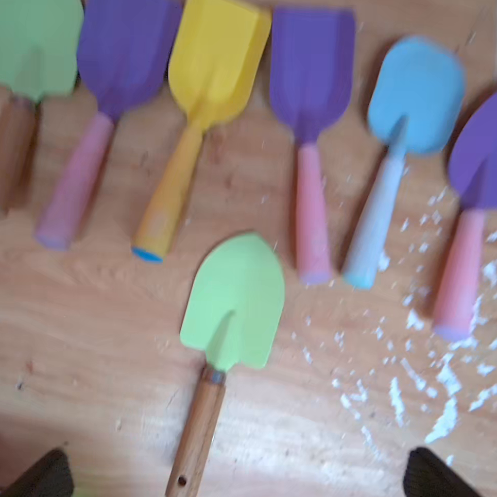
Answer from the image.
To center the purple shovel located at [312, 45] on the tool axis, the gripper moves 6.3cm to the right and 11.3cm up.
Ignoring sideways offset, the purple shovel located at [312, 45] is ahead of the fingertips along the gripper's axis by 26.2cm.
